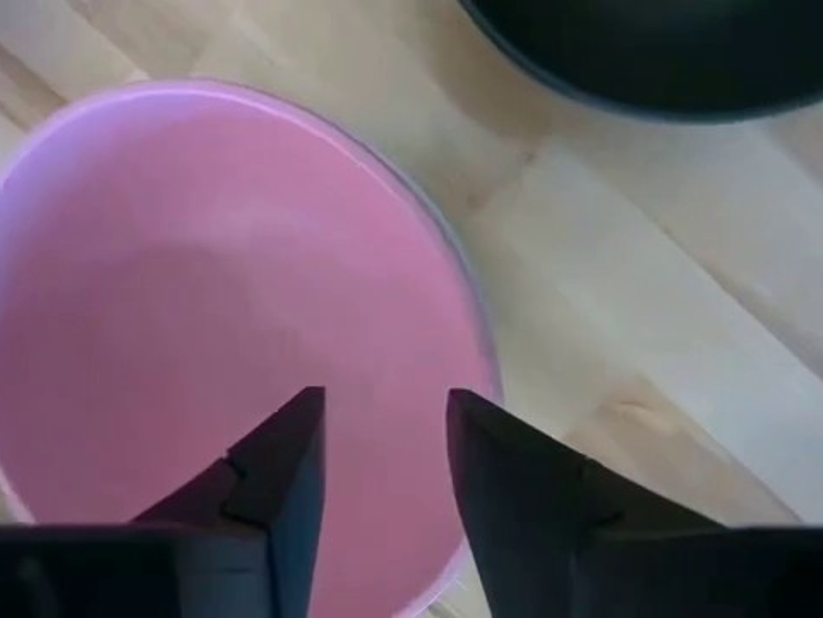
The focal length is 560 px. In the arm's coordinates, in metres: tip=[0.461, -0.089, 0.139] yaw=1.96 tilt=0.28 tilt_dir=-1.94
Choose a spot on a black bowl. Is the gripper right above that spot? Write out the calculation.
Black bowl: pixel (700, 60)
Spot straight below the gripper: (424, 313)
Error right in the picture ≈ 0.081 m
Error up in the picture ≈ 0.084 m
Picture right, in the arm's axes = (cos(yaw), sin(yaw)) = (cos(1.96), sin(1.96)) = (-0.379, 0.925)
Picture up, in the arm's axes = (-sin(yaw), cos(yaw)) = (-0.925, -0.379)
Move = error right * picture right + error up * picture up = 0.081 * (-0.379, 0.925) + 0.084 * (-0.925, -0.379) = (-0.108, 0.043) m
New position = tip + move = (0.461, -0.089) + (-0.108, 0.043) = (0.353, -0.046) m
Distance to move = sqrt((-0.108)^2 + 0.043^2) = 0.116 m
Lined up (within 0.02 m)? 0.116 >= 0.02, so no
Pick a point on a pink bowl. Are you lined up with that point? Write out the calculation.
Pink bowl: pixel (170, 328)
Spot straight below the gripper: (424, 313)
Error right in the picture ≈ -0.087 m
Error up in the picture ≈ 0.000 m
Picture right, in the arm's axes = (cos(yaw), sin(yaw)) = (cos(1.96), sin(1.96)) = (-0.379, 0.925)
Picture up, in the arm's axes = (-sin(yaw), cos(yaw)) = (-0.925, -0.379)
Move = error right * picture right + error up * picture up = -0.087 * (-0.379, 0.925) + 0.000 * (-0.925, -0.379) = (0.033, -0.080) m
New position = tip + move = (0.461, -0.089) + (0.033, -0.080) = (0.494, -0.169) m
Distance to move = sqrt(0.033^2 + (-0.080)^2) = 0.087 m
Lined up (within 0.02 m)? 0.087 >= 0.02, so no
